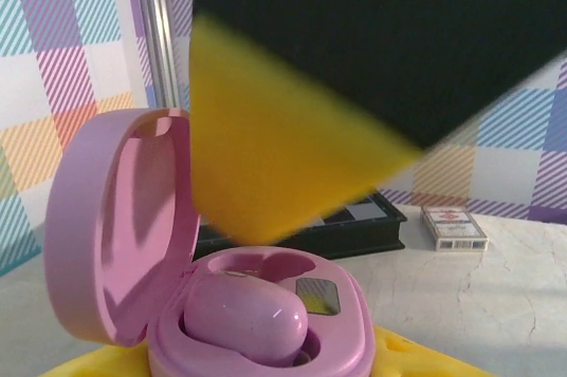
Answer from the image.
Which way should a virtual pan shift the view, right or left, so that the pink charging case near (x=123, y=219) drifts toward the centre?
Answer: Left
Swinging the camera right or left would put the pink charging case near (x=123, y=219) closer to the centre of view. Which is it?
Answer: Left
